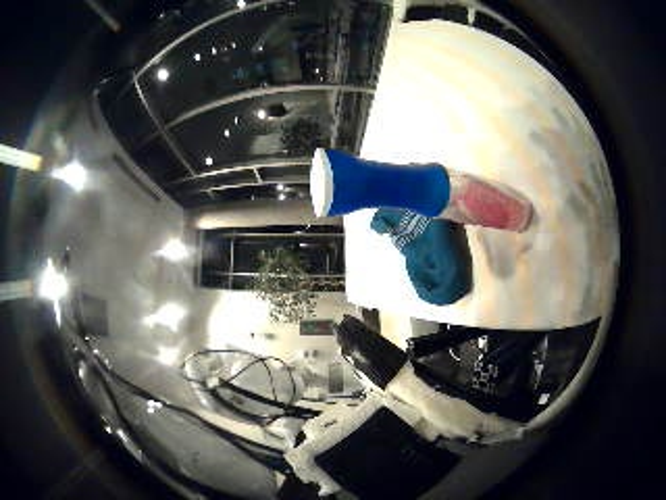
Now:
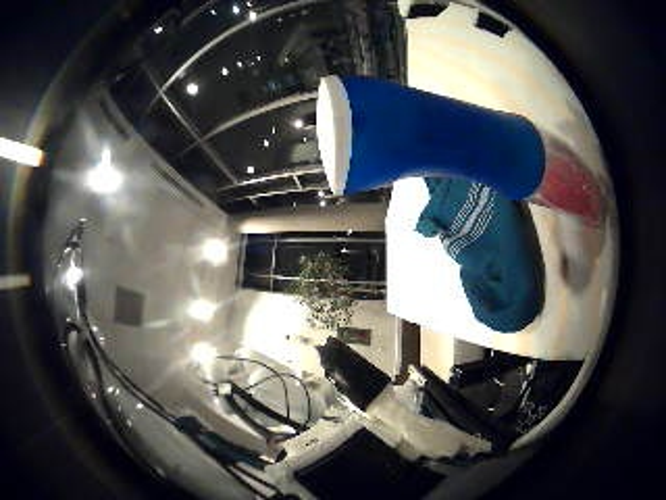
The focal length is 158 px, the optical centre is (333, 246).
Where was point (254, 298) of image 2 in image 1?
[215, 297]
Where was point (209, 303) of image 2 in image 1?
[170, 304]
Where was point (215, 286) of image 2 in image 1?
[174, 286]
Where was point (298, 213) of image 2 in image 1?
[255, 206]
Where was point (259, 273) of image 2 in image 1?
[217, 271]
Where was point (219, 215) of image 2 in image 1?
[175, 209]
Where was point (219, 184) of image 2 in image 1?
[176, 176]
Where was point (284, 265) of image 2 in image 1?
[242, 261]
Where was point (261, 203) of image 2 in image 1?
[218, 196]
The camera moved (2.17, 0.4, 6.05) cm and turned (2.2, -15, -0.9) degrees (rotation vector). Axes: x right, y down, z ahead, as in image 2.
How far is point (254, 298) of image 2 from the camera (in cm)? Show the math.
Match in image 1: (215, 297)
Lens distortion: too large to triangulate
Estimated depth ≈ 294.4 cm
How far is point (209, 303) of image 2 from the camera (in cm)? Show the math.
Match in image 1: (170, 304)
Lens distortion: too large to triangulate
Estimated depth ≈ 249.1 cm
